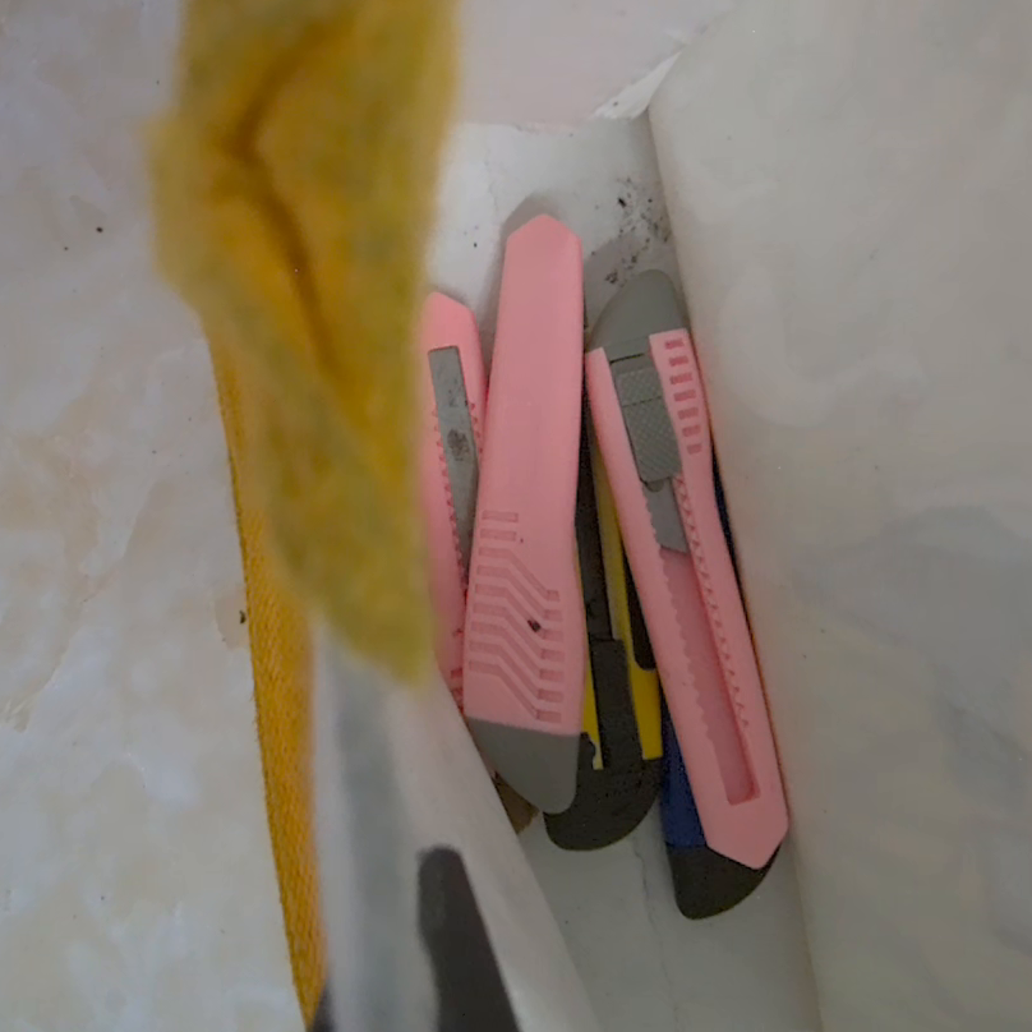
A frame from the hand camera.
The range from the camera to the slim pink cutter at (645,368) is 10in.
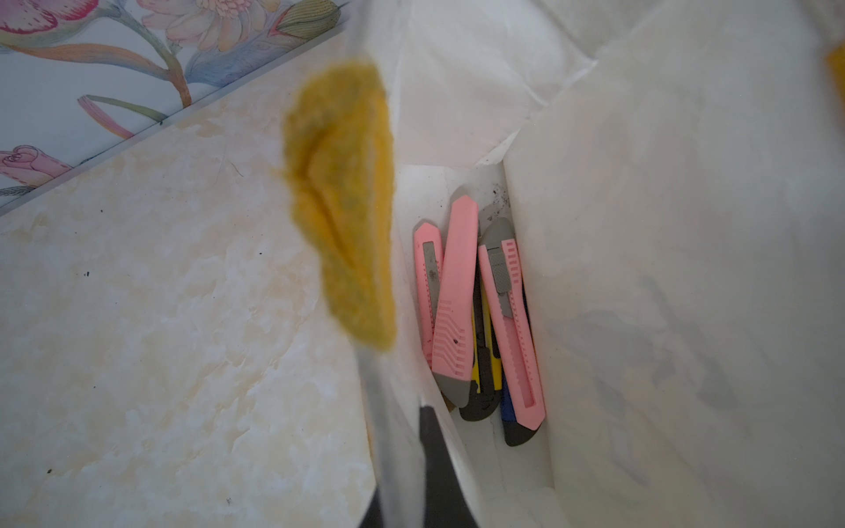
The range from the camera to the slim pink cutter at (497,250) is 10in.
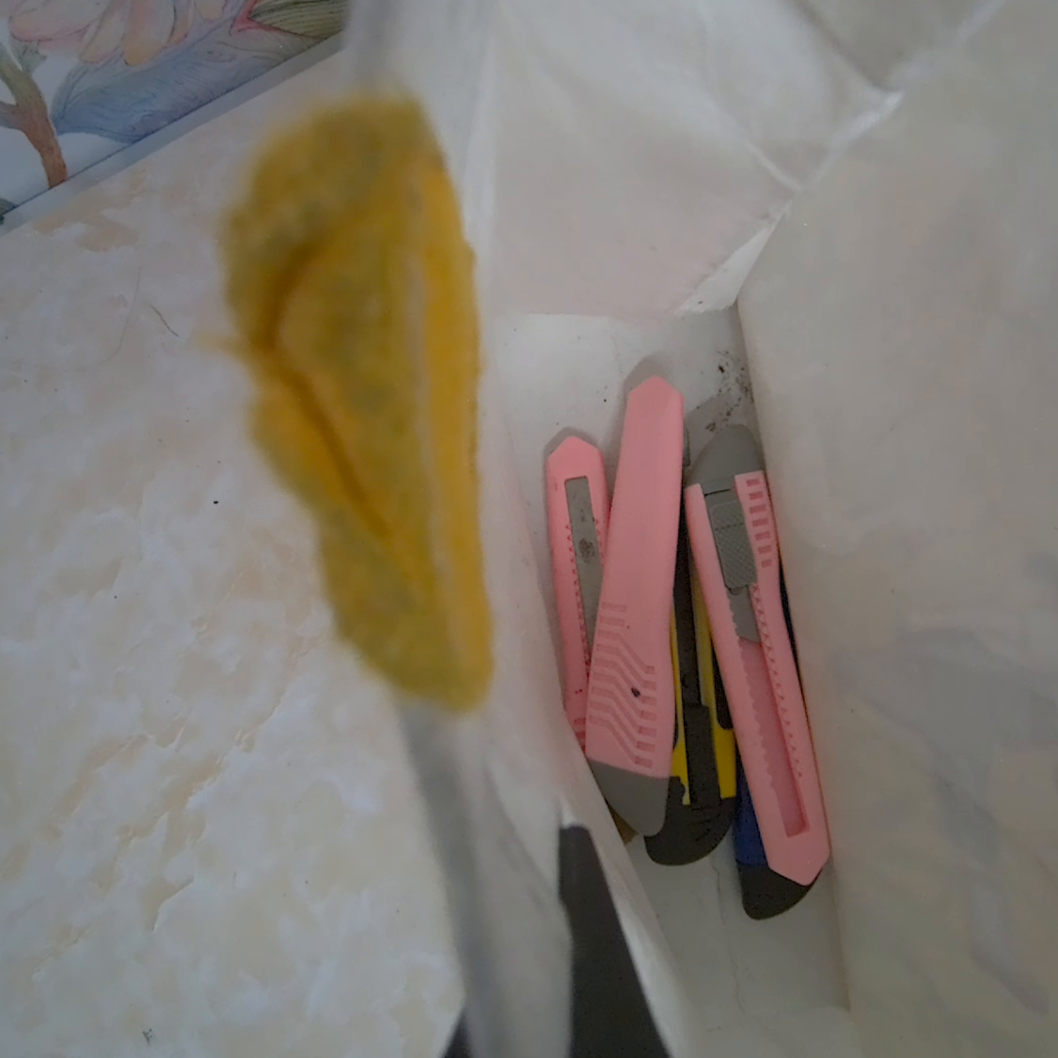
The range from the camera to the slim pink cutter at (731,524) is 10in.
